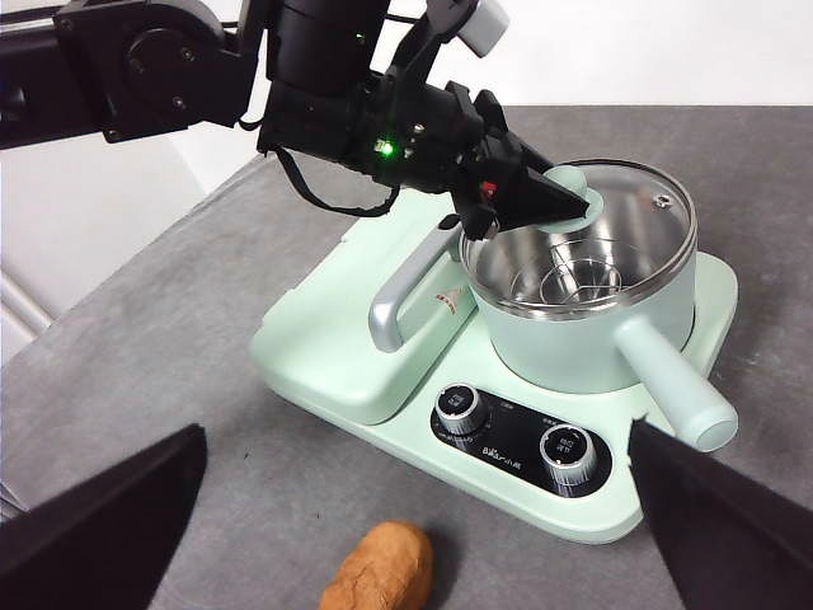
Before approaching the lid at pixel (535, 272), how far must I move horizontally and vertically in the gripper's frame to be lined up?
right: 3.4 inches and down: 2.3 inches
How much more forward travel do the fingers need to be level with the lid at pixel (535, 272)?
11.6 inches
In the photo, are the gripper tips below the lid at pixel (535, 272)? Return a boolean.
true
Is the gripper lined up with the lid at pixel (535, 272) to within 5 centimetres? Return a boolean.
false
